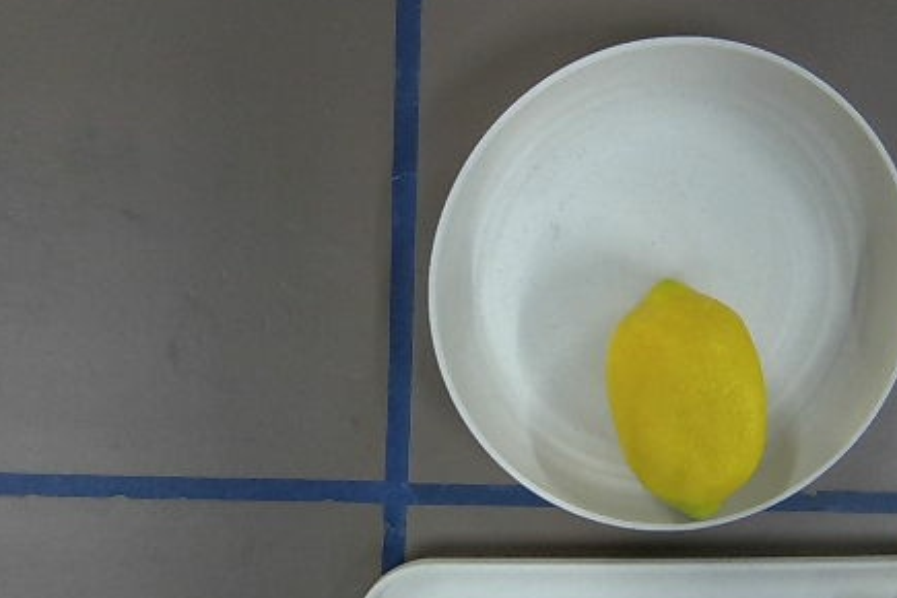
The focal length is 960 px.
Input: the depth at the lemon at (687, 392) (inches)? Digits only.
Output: 14.0
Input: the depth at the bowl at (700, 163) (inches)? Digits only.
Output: 15.6
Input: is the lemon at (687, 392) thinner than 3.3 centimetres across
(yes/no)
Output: No
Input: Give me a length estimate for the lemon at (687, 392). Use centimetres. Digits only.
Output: 9.2
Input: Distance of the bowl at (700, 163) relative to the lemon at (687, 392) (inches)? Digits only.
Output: 3.9
